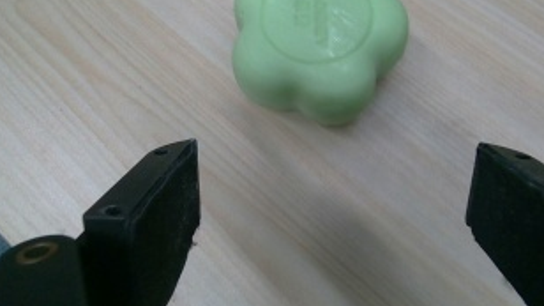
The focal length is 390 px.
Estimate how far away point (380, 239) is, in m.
0.149
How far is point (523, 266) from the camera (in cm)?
7.7
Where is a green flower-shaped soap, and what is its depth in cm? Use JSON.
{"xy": [324, 23], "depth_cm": 13.2}
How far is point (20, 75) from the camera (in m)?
0.168
